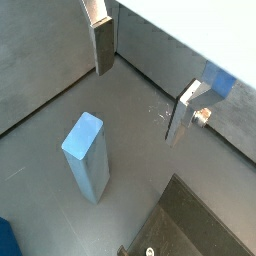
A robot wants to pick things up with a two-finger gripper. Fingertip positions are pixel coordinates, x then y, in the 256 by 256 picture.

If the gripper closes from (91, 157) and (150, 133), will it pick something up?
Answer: No

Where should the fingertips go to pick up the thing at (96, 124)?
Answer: [[68, 196], [104, 121]]

